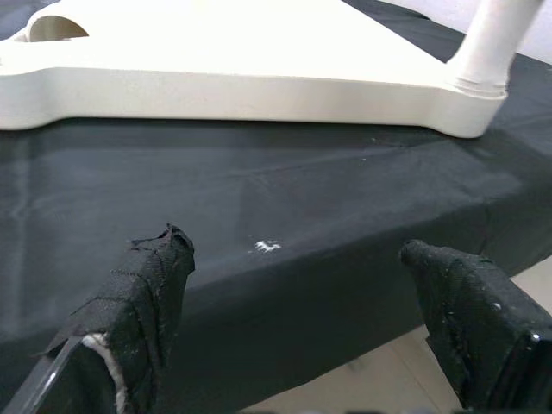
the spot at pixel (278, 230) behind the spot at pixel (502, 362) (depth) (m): 0.15
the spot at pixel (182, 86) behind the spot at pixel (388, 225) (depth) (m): 0.04
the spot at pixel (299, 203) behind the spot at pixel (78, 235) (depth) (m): 0.04
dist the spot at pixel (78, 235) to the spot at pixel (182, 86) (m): 0.14
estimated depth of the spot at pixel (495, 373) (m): 0.06
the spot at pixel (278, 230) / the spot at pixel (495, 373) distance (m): 0.15
